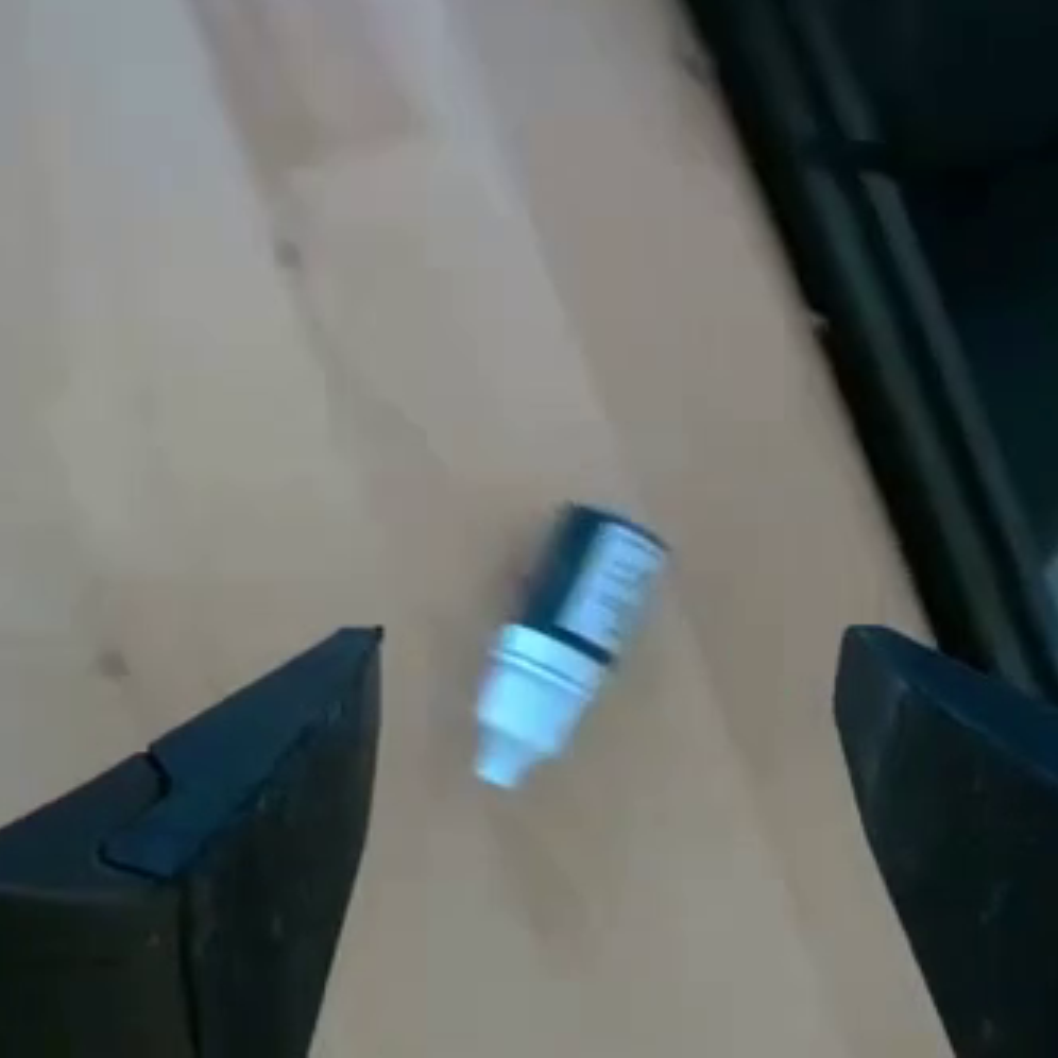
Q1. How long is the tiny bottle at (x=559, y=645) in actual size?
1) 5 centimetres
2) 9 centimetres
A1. 1) 5 centimetres

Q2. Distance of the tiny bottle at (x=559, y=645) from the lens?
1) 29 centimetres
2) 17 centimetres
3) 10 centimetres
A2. 2) 17 centimetres

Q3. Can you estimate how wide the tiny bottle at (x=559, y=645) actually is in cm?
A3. 2 centimetres

